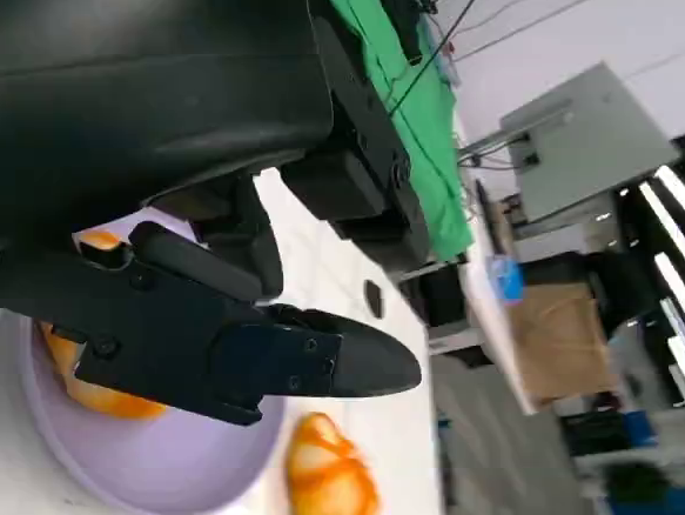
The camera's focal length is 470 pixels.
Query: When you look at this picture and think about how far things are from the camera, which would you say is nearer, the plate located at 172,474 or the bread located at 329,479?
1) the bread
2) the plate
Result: 2) the plate
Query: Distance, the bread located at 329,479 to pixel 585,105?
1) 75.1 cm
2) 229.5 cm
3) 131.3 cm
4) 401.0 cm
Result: 3) 131.3 cm
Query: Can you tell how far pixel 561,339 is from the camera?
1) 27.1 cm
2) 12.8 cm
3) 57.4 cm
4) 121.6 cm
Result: 4) 121.6 cm
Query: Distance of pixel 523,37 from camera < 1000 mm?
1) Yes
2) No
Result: 2) No
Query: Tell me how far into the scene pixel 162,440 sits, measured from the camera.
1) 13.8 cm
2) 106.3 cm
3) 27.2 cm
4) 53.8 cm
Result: 3) 27.2 cm
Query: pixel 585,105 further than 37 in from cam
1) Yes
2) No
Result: 1) Yes
